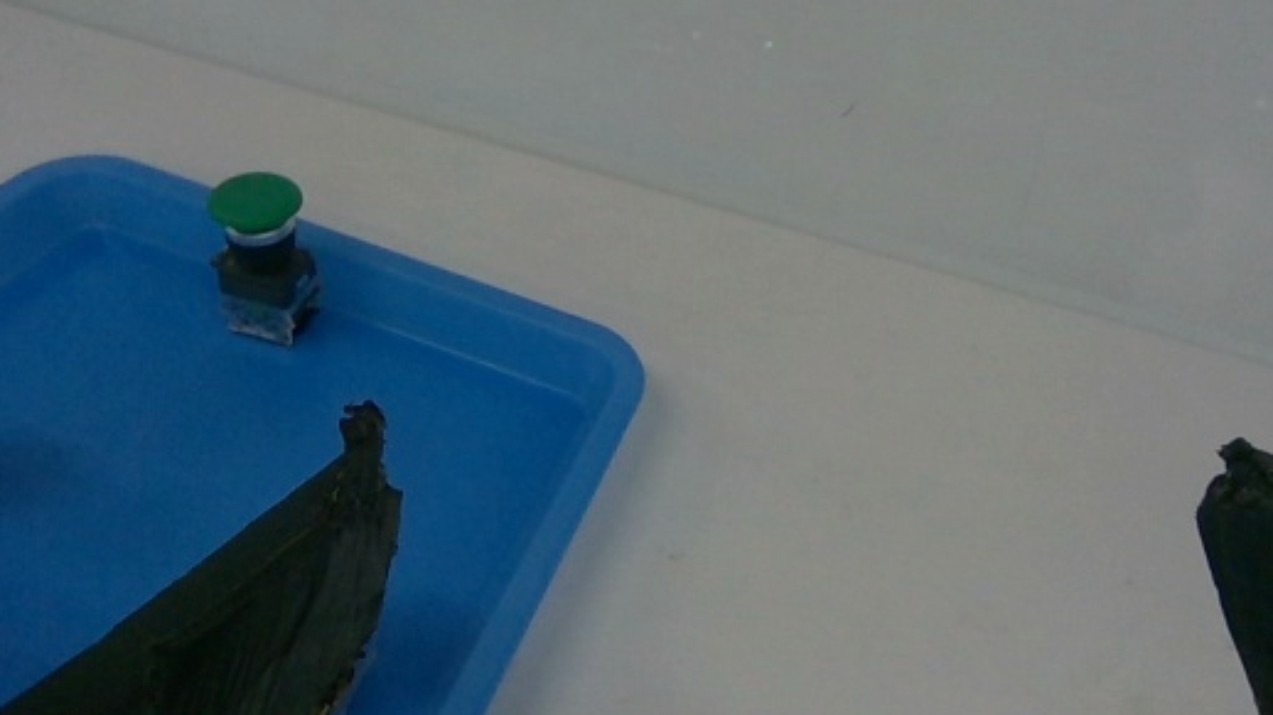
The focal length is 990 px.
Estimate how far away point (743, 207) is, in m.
0.621
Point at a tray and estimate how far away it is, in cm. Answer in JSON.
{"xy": [121, 431], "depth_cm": 40.9}
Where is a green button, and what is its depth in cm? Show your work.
Position in the image: (259, 200)
Opposite edges: (210, 203), (301, 203)
Size in pixels = 301 − 210 = 91 px
Actual size ≈ 3.6 cm
Distance from the camera = focal length × actual size / size in pixels = 990 × 3.6 / 91 = 39.2 cm
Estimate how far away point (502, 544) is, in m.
0.399
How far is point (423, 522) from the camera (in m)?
0.400
